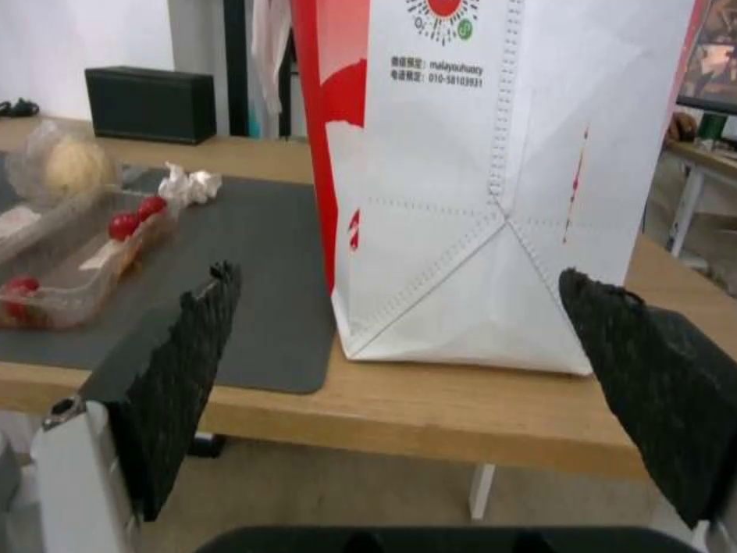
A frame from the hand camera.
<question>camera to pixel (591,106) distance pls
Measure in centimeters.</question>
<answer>Approximately 23.4 cm.</answer>
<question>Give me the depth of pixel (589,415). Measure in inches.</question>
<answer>The depth is 10.7 in.</answer>
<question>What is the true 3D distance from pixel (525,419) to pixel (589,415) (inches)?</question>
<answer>Straight line: 2.0 in.</answer>
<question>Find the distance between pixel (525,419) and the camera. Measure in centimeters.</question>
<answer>26.6 cm.</answer>
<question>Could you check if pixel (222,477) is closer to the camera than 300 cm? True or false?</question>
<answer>True.</answer>
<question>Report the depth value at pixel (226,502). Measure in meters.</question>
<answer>The depth is 1.065 m.</answer>
